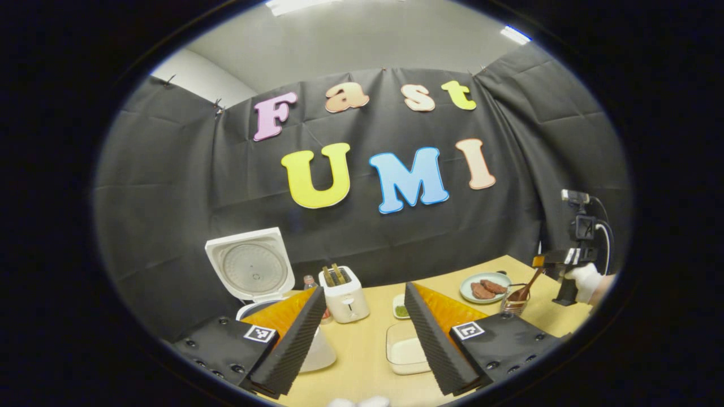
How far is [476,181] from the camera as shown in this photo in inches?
32.17

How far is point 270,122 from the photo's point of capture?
0.865m

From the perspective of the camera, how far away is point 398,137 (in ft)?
2.815

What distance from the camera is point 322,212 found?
871mm

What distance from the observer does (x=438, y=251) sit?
853 mm

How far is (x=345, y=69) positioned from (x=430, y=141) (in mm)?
1397

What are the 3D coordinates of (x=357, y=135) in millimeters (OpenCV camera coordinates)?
(-23, -412, 866)

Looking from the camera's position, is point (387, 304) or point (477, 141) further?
point (477, 141)

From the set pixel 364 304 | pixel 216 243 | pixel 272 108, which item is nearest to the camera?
pixel 216 243

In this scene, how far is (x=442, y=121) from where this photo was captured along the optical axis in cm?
84.0

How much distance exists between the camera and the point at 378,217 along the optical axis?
866mm

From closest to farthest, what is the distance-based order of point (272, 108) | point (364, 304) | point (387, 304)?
point (364, 304) < point (387, 304) < point (272, 108)

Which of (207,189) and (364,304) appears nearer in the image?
(364,304)

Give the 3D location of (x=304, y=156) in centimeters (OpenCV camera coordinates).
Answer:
(-29.4, -28.5, 86.1)

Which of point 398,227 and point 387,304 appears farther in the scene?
point 398,227

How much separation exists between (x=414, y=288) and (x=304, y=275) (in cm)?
89.8

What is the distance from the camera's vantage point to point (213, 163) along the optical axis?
0.840m

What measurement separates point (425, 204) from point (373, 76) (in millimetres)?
949

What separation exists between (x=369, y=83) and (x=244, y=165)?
92.2cm

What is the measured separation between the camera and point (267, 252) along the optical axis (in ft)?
1.599

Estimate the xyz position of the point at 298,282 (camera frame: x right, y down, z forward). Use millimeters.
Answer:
(-350, 485, 874)

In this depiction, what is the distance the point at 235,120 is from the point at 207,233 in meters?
0.826

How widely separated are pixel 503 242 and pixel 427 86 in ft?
3.871
